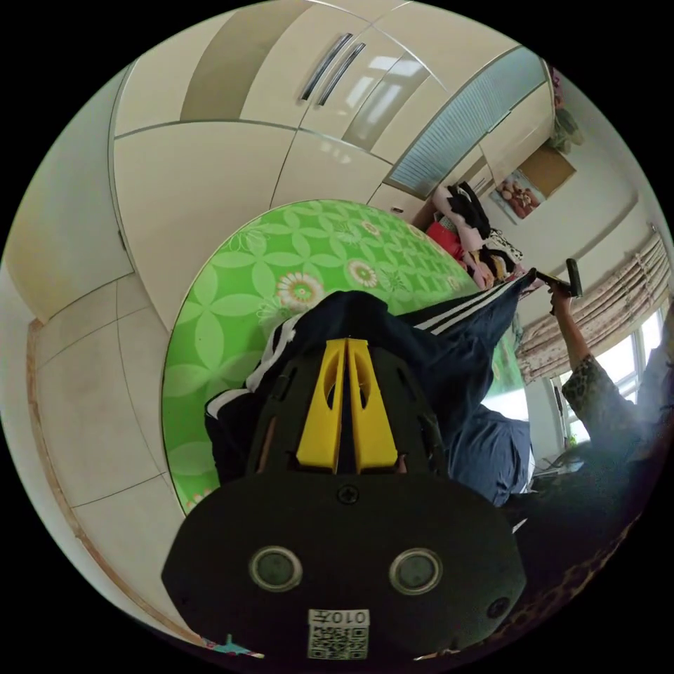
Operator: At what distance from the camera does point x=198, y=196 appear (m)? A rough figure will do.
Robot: Somewhere near 0.42 meters.
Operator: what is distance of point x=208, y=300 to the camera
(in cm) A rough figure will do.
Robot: Close to 24 centimeters.
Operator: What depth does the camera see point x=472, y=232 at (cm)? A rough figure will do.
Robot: It's roughly 106 centimeters from the lens.
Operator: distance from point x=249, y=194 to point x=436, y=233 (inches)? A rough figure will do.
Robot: Somewhere around 52 inches.
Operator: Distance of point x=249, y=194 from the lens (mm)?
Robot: Somewhere near 544 millimeters.
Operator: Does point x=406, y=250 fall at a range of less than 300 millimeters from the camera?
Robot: No.
